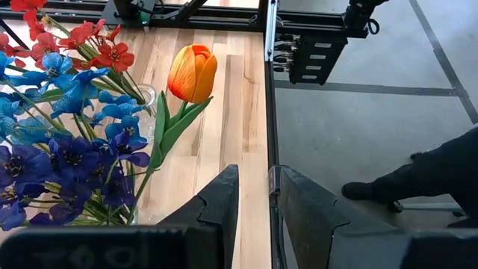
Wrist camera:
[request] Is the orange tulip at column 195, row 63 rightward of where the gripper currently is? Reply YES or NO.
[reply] NO.
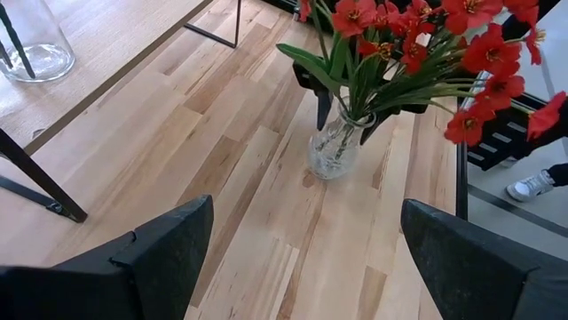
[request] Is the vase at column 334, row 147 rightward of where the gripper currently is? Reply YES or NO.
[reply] YES.
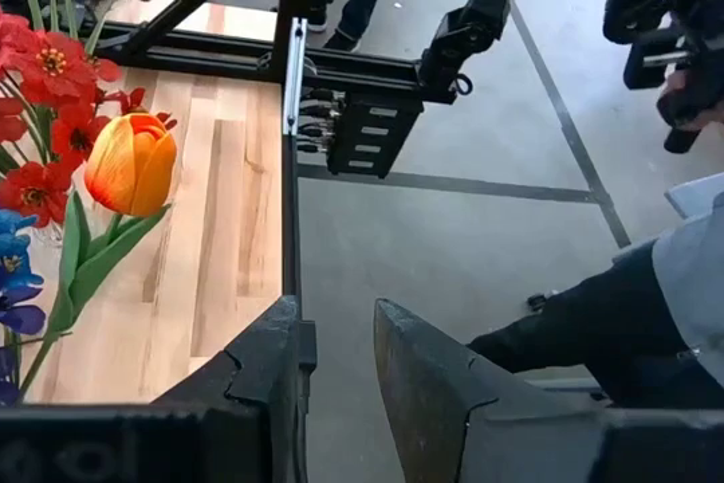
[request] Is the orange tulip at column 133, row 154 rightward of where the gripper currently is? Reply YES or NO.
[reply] NO.
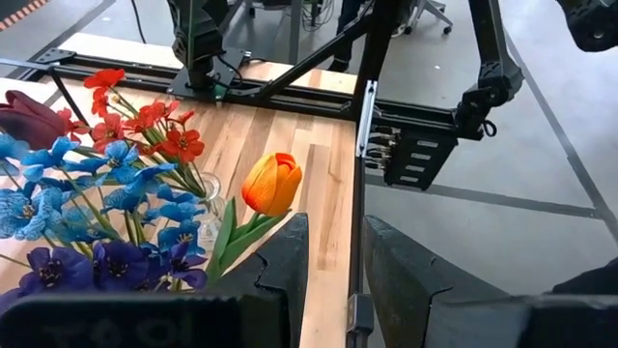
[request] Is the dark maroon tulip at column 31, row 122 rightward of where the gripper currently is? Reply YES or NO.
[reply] NO.
